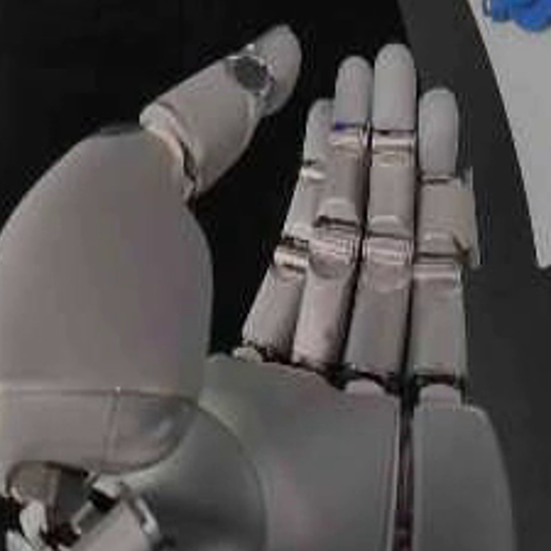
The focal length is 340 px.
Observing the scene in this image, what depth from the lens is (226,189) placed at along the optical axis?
1.921 ft

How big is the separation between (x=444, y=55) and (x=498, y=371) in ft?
0.900

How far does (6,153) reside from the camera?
607 mm

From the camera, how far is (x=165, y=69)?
0.604m

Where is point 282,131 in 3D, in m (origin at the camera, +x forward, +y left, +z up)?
(0.592, -0.016, 0.210)

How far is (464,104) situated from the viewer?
0.304 meters

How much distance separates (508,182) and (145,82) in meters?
0.642

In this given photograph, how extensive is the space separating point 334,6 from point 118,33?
1.624 feet

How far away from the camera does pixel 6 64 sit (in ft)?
2.067

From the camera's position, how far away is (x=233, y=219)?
58.4cm

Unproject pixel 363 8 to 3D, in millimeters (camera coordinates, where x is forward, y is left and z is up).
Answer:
(605, -204, 438)

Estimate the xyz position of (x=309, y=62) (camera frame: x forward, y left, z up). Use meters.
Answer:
(0.596, -0.075, 0.327)

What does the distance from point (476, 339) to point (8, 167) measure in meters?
0.910

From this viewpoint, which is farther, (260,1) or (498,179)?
(260,1)

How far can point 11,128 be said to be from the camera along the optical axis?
61.2 cm

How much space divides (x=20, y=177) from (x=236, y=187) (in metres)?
0.503

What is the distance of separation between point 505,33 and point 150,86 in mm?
617

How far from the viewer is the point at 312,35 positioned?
0.606m

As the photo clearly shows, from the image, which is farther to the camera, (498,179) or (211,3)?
(211,3)

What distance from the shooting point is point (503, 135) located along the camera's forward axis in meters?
0.250
